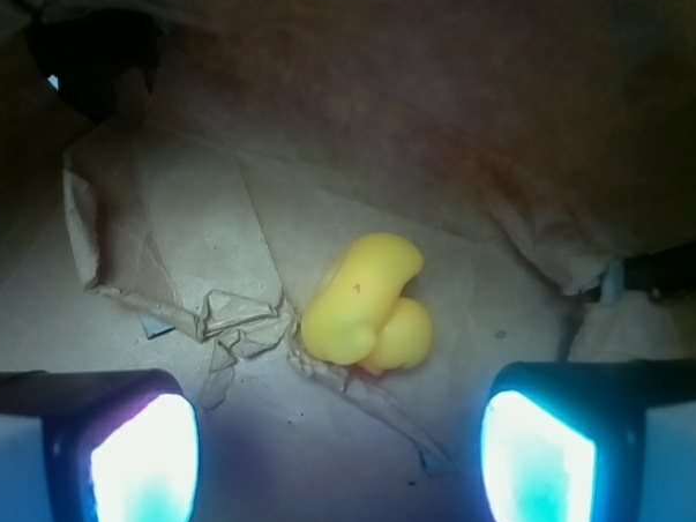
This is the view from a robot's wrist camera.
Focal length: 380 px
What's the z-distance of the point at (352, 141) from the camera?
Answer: The depth is 11.3 centimeters.
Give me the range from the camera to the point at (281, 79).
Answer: The camera is 10.7 centimeters from the point at (281, 79).
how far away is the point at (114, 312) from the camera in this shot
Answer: The depth is 9.7 centimeters.
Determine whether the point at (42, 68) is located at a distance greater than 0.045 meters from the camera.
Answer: Yep
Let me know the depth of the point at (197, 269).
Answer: 10.2 centimeters, roughly.
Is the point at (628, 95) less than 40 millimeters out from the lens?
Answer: Nope
